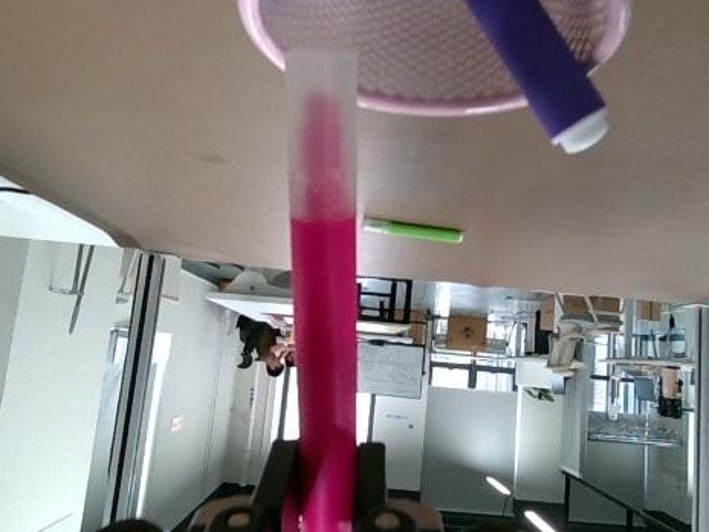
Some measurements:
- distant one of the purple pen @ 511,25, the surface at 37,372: surface at 37,372
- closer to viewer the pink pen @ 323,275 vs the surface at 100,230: pink pen @ 323,275
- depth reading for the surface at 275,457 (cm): 14.7
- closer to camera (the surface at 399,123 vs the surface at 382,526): surface at 382,526
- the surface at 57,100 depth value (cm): 45.1
